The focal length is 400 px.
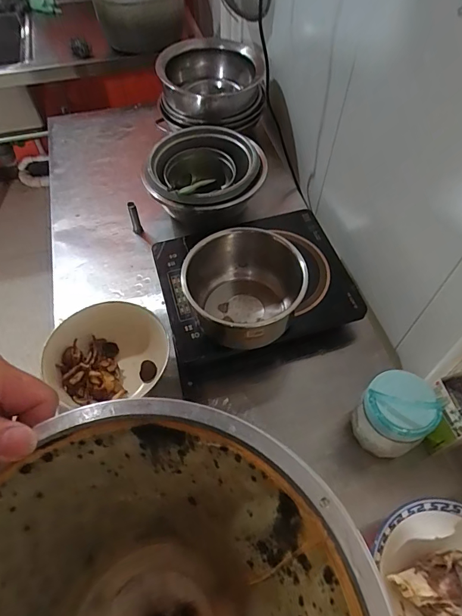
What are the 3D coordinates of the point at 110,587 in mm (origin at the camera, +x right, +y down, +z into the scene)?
(-76, 176, 254)

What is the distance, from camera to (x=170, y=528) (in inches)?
10.15

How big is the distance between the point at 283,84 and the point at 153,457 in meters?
1.15

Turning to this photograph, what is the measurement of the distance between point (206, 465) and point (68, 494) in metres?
0.08

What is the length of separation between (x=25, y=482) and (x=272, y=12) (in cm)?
119.4

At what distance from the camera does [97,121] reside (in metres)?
1.07

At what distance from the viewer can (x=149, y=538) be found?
0.858 ft

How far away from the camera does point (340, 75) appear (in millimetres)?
779

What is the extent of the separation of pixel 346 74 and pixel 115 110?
665 millimetres

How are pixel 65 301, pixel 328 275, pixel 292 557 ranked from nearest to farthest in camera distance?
1. pixel 292 557
2. pixel 328 275
3. pixel 65 301

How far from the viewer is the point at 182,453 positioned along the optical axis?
21.7 cm

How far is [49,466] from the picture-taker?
0.22 metres

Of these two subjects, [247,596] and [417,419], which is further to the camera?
[417,419]

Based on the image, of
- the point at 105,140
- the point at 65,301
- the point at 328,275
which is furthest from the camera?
the point at 105,140

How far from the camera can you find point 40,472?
21.4 cm

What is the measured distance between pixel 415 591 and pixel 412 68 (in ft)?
2.65

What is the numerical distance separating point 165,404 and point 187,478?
0.147 ft

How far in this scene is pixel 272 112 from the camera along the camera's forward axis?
3.647 ft

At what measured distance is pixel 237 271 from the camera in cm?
74.5

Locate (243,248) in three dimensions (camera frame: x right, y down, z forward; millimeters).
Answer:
(22, -103, 700)

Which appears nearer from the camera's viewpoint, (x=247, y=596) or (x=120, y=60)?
(x=247, y=596)

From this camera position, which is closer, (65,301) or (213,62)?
(65,301)

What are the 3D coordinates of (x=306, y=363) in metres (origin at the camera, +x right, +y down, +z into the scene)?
(0.142, 0.104, 0.754)
